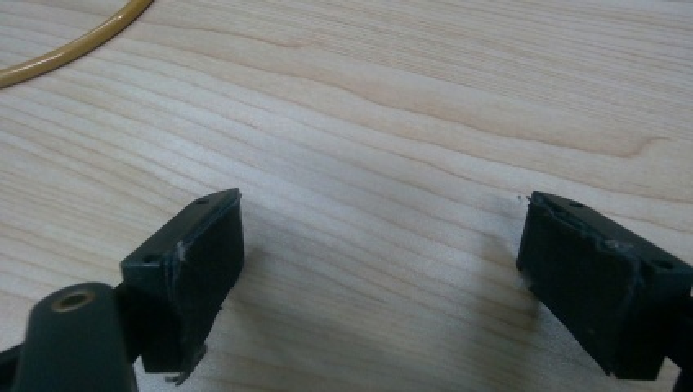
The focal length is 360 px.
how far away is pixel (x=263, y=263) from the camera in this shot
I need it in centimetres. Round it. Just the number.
10
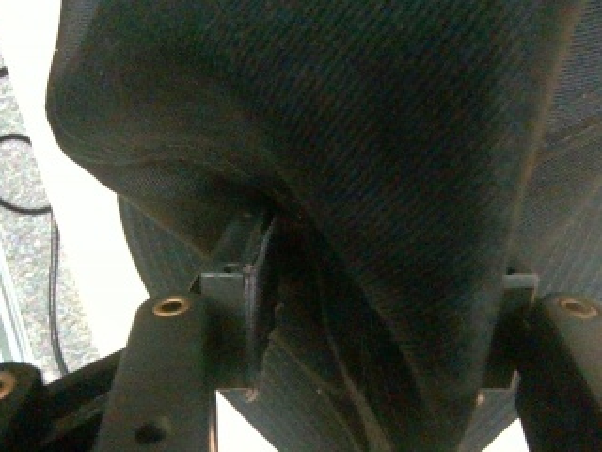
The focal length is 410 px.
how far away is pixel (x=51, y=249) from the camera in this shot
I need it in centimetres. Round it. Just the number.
87
